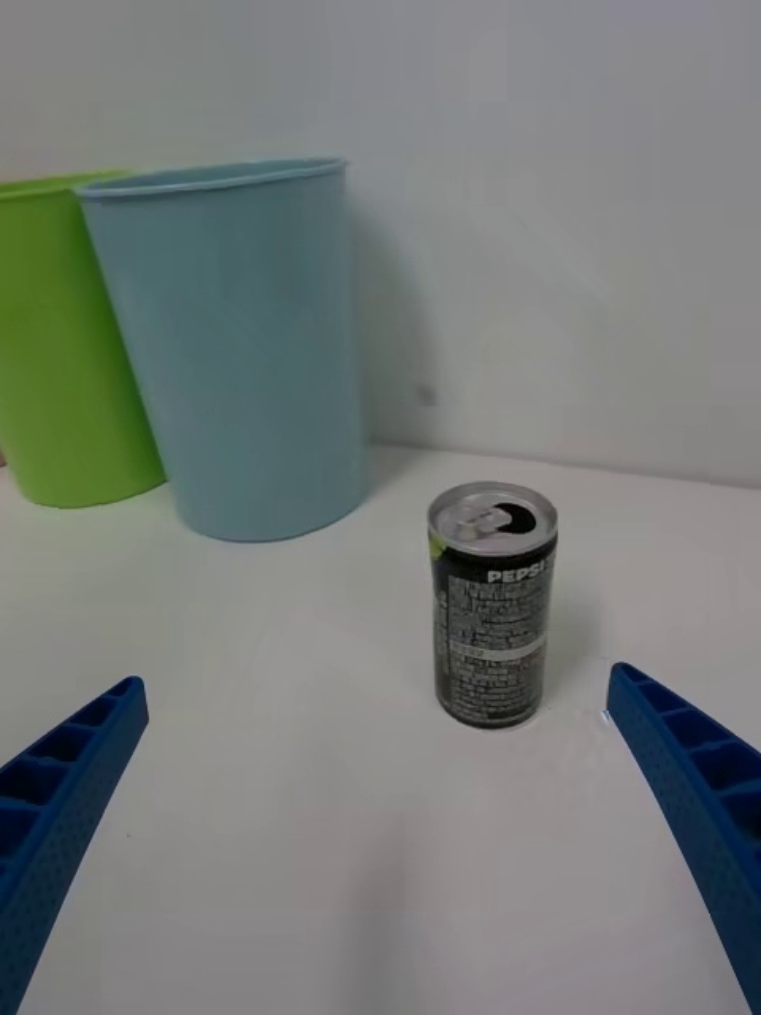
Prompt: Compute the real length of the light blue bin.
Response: 10.4 inches

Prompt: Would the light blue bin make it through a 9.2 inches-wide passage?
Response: Yes

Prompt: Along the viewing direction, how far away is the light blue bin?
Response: 14.1 inches

